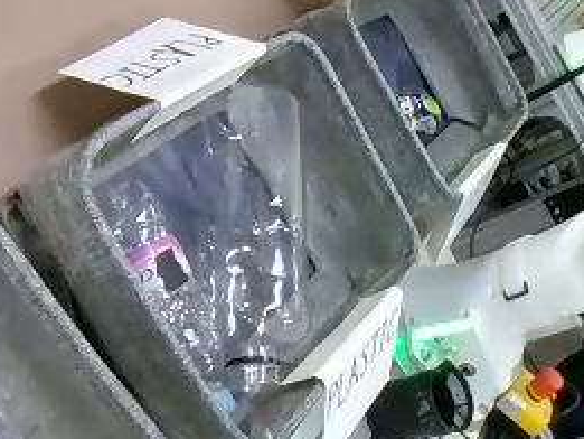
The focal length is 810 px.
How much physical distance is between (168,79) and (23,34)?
0.13 meters

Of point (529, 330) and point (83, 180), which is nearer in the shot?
point (83, 180)

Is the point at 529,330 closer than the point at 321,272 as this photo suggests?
No

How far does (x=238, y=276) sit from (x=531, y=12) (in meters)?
1.47

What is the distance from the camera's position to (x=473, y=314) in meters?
0.96

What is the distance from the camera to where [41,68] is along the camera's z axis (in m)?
0.58

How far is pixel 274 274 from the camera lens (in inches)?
26.70

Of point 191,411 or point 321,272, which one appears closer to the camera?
point 191,411

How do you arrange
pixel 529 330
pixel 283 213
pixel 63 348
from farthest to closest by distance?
1. pixel 529 330
2. pixel 283 213
3. pixel 63 348

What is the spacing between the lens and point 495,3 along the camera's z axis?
6.366ft

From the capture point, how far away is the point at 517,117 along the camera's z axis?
93.8 centimetres

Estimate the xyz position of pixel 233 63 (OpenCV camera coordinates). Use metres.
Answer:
(-0.043, -0.110, 0.573)

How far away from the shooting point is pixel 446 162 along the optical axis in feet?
2.93

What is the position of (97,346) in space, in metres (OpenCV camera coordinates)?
(-0.126, 0.078, 0.507)

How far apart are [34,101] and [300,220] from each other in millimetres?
254

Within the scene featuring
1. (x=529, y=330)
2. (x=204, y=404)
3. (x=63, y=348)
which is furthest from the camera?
(x=529, y=330)

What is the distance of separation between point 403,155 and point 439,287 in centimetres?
30.8

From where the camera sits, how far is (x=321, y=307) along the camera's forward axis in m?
0.69

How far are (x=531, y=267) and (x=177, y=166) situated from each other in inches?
18.44

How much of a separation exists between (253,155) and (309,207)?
0.07m

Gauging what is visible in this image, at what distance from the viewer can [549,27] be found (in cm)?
195.5

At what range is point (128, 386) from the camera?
0.50 m

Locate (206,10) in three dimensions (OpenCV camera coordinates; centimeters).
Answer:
(-8.3, -19.4, 74.4)
